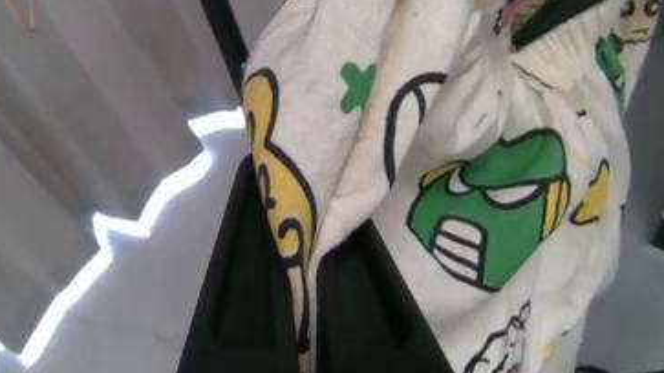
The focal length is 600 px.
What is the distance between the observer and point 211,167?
1513mm

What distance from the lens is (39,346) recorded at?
1.272 metres

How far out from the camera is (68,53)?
1209 millimetres

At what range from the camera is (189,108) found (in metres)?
1.564

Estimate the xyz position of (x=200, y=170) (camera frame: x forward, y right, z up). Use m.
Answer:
(1.514, -0.343, 0.040)

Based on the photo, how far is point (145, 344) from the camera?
1.242m

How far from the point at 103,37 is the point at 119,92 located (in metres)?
0.142

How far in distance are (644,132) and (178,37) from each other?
1.070 metres

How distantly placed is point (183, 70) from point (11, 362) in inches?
32.39

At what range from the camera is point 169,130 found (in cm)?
151.6

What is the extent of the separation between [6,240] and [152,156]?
420 millimetres

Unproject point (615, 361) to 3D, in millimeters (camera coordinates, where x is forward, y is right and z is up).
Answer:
(1079, 465, -291)

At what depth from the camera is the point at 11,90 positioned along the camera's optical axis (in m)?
1.135

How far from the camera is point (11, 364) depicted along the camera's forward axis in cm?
125.0

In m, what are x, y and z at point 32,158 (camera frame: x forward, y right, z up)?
(1.238, -0.666, 0.063)

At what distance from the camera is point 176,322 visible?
4.114 feet

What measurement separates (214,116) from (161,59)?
0.246 m

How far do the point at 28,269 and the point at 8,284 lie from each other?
5.7cm
